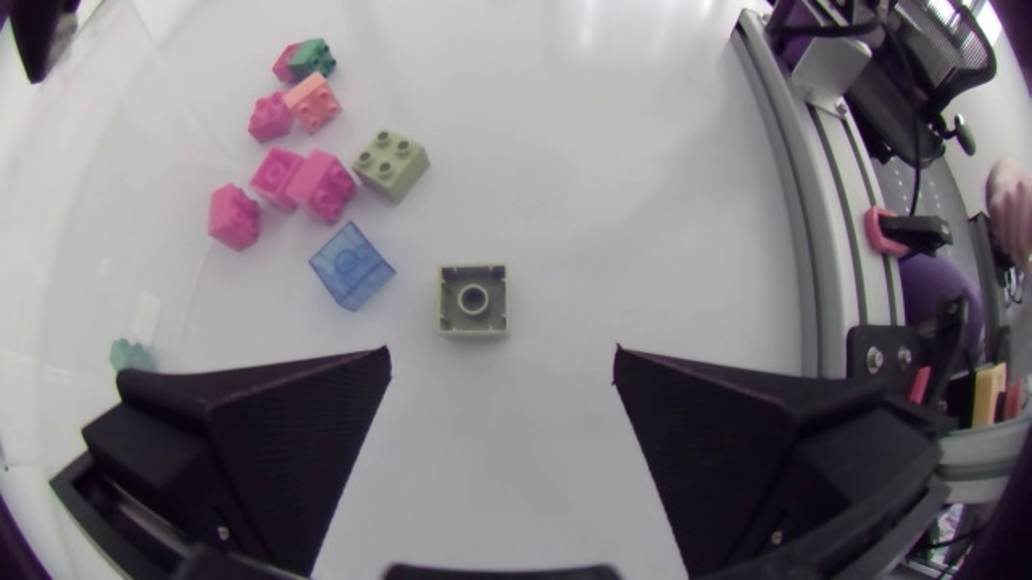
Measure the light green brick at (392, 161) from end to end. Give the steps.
Physical size ≈ 3.4 cm
Edges: (371, 188), (411, 138)
Apparent size = √((411 − 371)² + (188 − 138)²) = 64 px
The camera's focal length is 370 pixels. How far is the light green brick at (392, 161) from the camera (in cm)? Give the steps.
Depth = focal length × physical size ÷ apparent size = 370 × 3.4 ÷ 64 = 19.7 cm
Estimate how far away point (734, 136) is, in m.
0.207
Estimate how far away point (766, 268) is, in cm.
17.6
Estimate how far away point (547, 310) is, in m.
0.178
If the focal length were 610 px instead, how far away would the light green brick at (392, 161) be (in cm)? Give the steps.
Depth = focal length × physical size ÷ apparent size = 610 × 3.4 ÷ 64 = 32.4 cm
